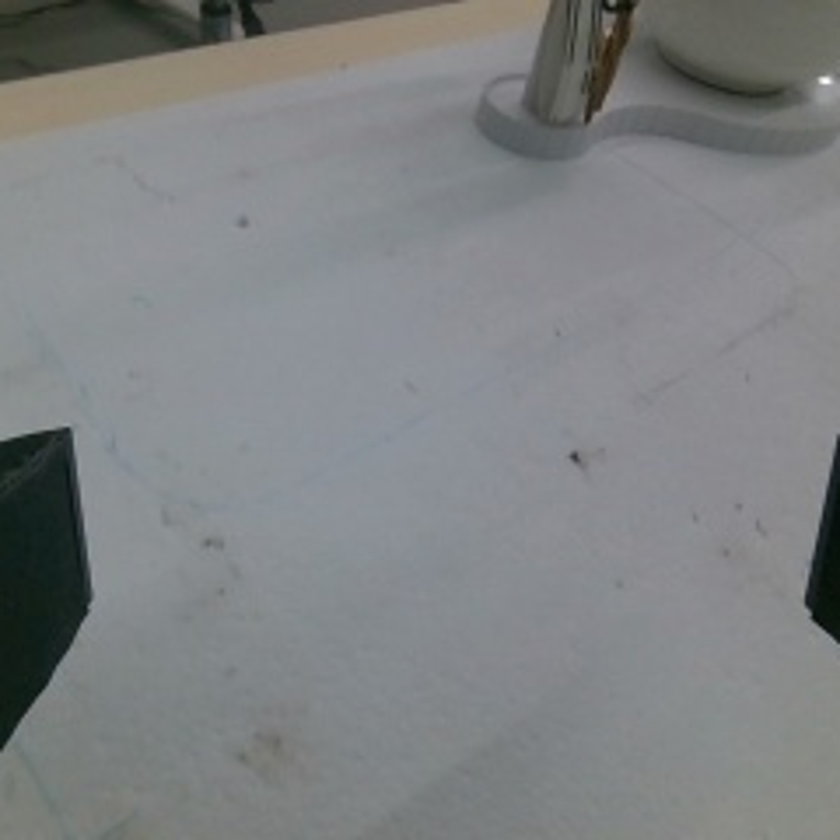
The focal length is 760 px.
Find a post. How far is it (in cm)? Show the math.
Location: (572, 61)
Edges: (537, 53), (592, 66)
Apparent span = √((592 − 537)² + (66 − 53)²) = 57 px
Real span ≈ 2.5 cm
Depth = focal length × real span ÷ apparent span = 760 × 2.5 ÷ 57 = 33.3 cm
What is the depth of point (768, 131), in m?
0.385
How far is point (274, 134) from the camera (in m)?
0.340
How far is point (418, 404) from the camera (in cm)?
24.4
